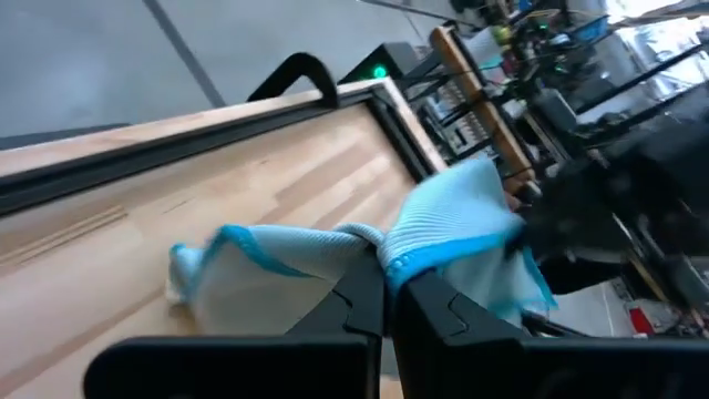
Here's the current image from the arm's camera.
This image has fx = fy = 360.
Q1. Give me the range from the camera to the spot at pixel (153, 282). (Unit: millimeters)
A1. 271 millimeters

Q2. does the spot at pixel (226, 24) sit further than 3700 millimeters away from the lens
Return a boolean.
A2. False

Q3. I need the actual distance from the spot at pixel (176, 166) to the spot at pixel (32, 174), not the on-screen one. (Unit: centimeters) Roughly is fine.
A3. 11 centimeters

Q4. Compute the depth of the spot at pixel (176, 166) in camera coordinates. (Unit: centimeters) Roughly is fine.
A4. 33 centimeters

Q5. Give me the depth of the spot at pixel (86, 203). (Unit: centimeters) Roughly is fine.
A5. 26 centimeters

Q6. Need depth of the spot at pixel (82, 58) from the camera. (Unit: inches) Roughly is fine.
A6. 47 inches

